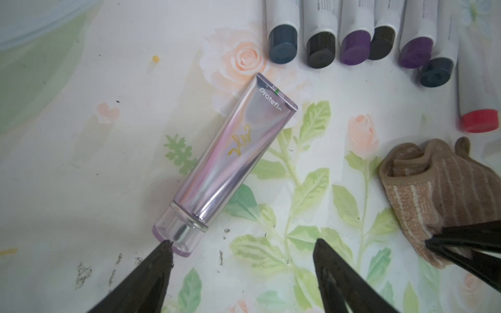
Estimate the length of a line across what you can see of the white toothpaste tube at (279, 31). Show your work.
Physical size ≈ 2.8 cm
Edge pixels: (267, 32), (297, 31)
Size in the image = √((297 − 267)² + (32 − 31)²) = 30 px
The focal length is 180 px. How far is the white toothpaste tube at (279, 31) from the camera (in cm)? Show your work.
Distance = focal length × physical size / size in the image = 180 × 2.8 / 30 = 16.8 cm
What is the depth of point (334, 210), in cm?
17.8
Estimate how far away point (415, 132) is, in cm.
21.2
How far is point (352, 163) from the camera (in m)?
0.19
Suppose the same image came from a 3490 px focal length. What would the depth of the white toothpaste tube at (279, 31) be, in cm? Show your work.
Distance = focal length × physical size / size in the image = 3490 × 2.8 / 30 = 325.7 cm
